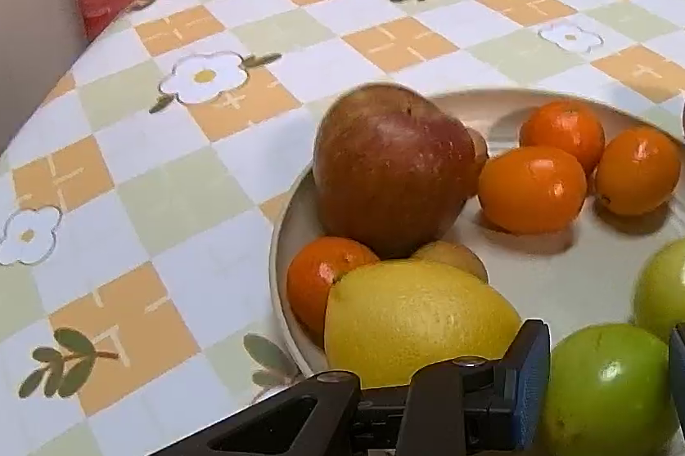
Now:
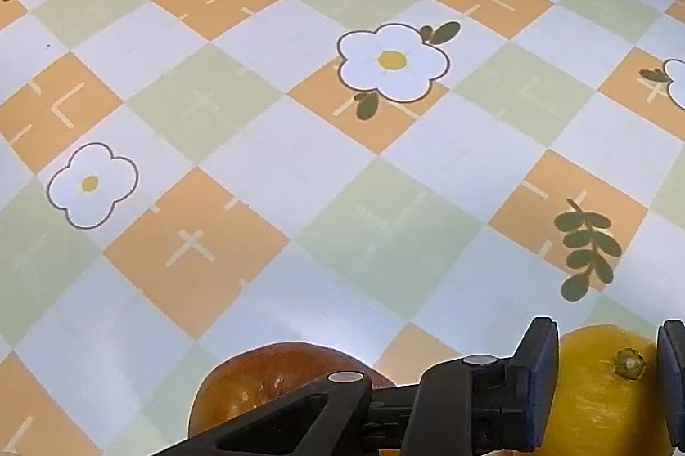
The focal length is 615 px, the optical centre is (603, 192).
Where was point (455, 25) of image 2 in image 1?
out of view
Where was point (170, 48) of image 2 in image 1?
out of view
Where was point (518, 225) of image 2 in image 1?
out of view
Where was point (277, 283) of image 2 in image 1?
out of view
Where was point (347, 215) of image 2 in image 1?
out of view
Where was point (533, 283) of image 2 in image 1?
out of view
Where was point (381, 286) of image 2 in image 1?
out of view
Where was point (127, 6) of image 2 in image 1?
out of view
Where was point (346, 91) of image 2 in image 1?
out of view
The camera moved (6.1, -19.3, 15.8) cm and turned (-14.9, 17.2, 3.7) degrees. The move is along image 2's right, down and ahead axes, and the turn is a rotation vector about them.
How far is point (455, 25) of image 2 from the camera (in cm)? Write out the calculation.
In image 1: out of view, so can't triangulate
Depth by eye: about 31.4 cm
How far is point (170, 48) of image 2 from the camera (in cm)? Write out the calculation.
In image 1: out of view, so can't triangulate
Depth by eye: about 23.4 cm
